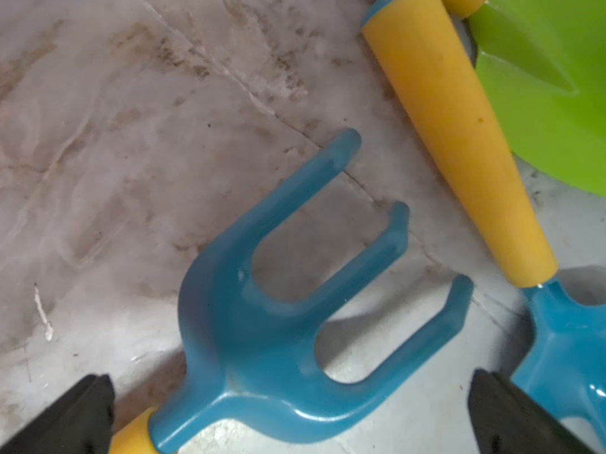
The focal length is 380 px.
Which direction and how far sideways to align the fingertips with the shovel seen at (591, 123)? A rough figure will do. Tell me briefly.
Looks like 11cm right.
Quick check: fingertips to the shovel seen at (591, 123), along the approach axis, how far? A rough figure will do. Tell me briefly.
7cm forward.
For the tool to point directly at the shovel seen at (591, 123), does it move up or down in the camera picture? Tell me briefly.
Up, in the image.
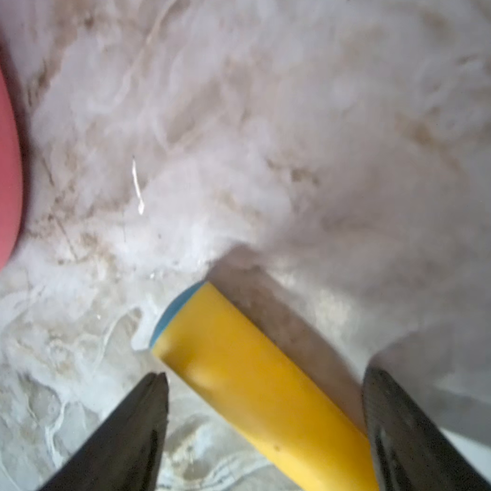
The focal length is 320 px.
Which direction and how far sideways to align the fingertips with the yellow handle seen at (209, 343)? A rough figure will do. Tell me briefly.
Looks like 2cm left.
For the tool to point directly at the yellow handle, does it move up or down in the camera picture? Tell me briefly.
Up, in the image.
